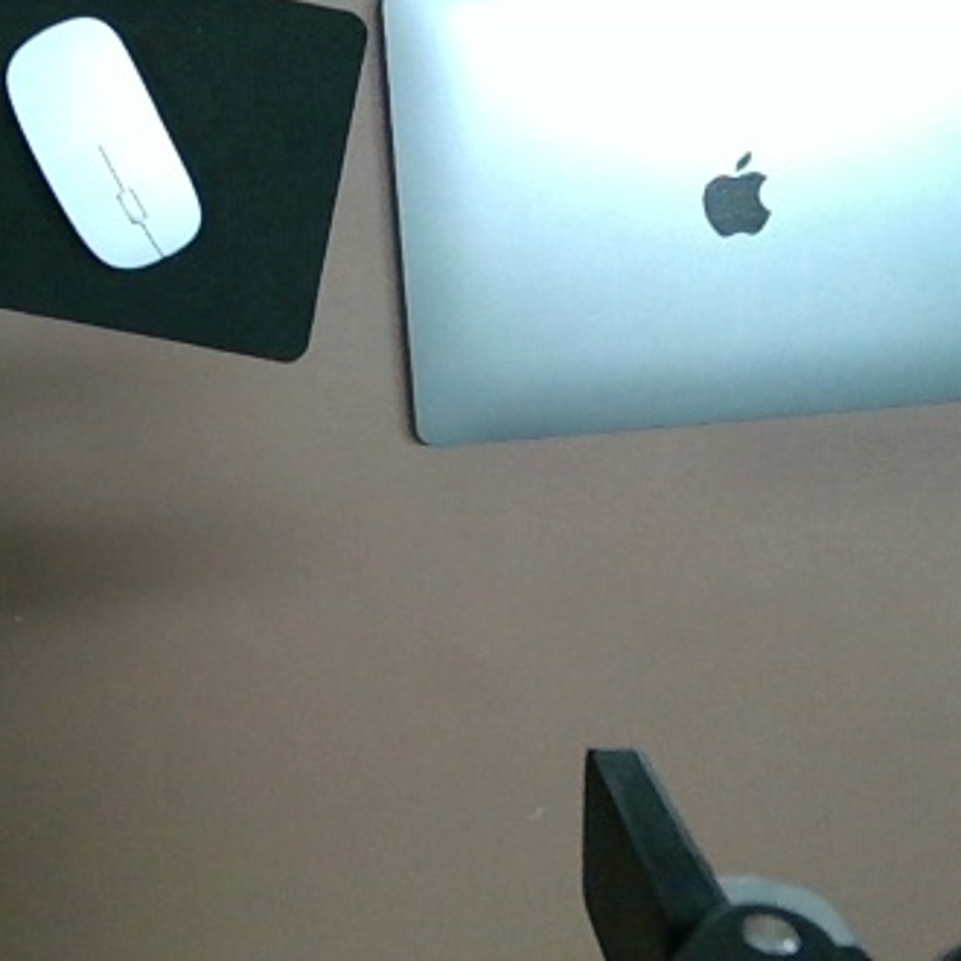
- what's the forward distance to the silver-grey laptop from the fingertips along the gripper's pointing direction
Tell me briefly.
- Approx. 357 millimeters.
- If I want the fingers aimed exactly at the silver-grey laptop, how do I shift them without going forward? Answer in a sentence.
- It needs 197 millimeters to the right and 109 millimeters up.
